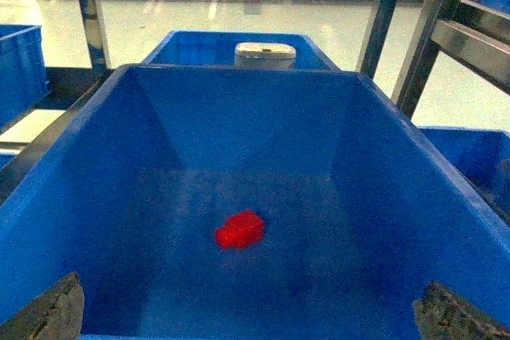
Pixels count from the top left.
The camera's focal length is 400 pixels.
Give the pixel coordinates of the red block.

(240, 229)

